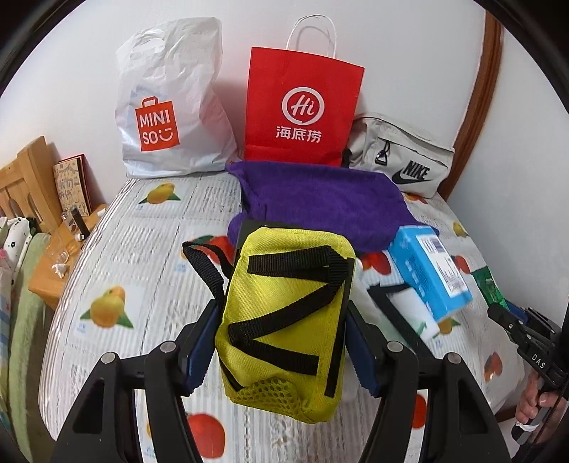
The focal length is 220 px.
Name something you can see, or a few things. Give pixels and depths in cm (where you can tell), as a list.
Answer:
- purple towel (327,203): 41.0 cm
- grey Nike bag (402,156): 44.5 cm
- fruit-print tablecloth (142,256): 27.4 cm
- red paper bag (302,110): 38.0 cm
- white Miniso bag (167,114): 28.2 cm
- wooden bedside stand (50,274)

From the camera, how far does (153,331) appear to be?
21.0 cm

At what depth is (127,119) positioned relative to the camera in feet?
0.944

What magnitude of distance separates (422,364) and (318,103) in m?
0.454

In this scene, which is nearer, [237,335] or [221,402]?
[237,335]

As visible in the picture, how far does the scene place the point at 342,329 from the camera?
0.095m

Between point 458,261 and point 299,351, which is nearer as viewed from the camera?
point 299,351

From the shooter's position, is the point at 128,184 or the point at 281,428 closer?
the point at 281,428

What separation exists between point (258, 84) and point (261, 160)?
0.573 feet

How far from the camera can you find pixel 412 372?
0.056 metres

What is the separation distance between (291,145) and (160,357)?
46.3cm

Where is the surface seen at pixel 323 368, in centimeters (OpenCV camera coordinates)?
(1.9, 5.5, 8.7)

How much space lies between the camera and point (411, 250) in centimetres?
29.2

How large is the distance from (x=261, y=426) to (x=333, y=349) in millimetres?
158

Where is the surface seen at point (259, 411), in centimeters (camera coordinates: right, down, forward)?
(-2.1, 16.5, 17.5)

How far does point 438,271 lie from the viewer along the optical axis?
26.0 cm

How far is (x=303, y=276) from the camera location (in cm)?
10.6

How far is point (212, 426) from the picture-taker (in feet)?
0.509
